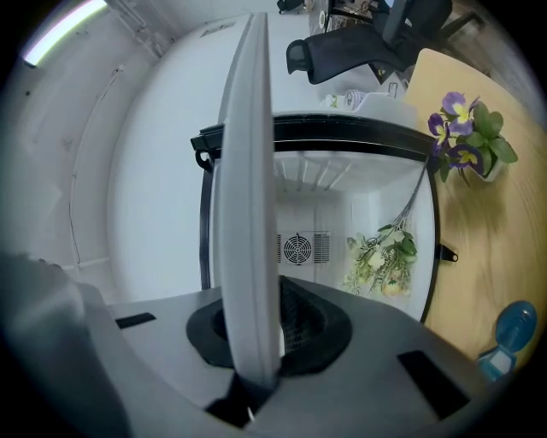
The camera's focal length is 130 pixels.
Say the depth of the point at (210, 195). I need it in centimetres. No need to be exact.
20cm

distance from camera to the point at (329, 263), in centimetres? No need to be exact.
37cm

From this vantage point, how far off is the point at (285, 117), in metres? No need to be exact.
0.15m

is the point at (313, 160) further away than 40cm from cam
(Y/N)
N

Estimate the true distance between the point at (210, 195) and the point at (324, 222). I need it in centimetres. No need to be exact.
32cm

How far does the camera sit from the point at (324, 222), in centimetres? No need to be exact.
38cm

